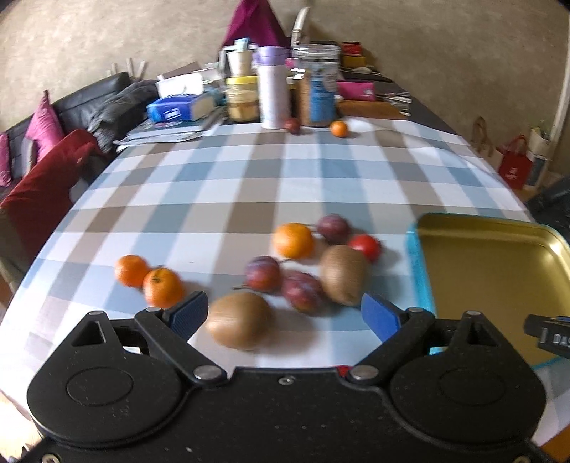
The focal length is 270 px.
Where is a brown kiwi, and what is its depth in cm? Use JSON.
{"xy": [345, 269], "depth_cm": 22.8}
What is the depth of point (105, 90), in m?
1.324
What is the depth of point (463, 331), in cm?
7.2
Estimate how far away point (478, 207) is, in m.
0.360
